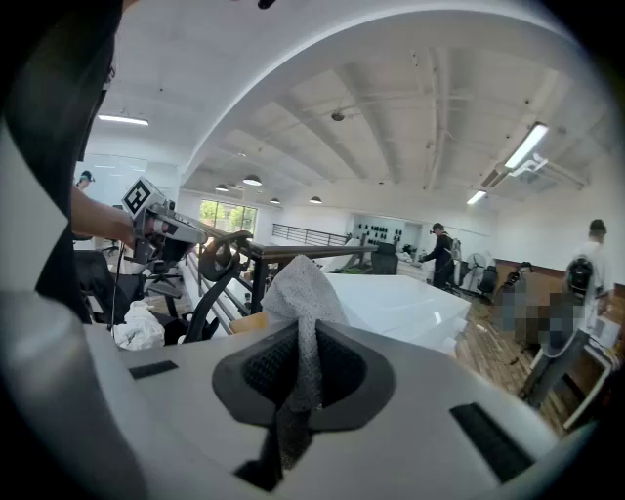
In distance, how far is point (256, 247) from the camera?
648 mm

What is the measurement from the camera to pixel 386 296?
0.300m
